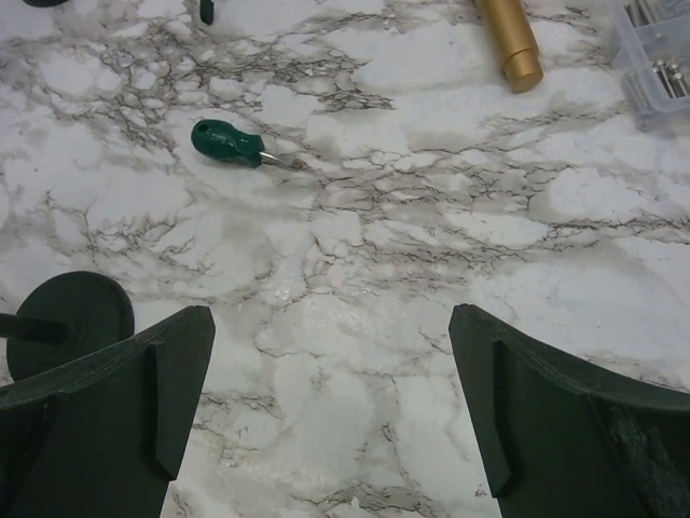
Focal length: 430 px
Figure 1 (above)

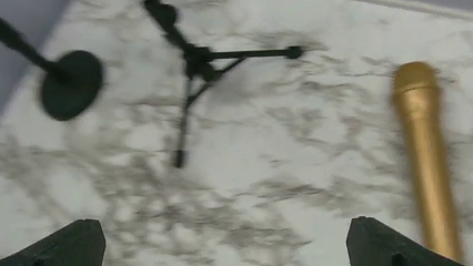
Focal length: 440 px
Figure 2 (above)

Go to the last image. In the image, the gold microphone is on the right.
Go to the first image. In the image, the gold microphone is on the right.
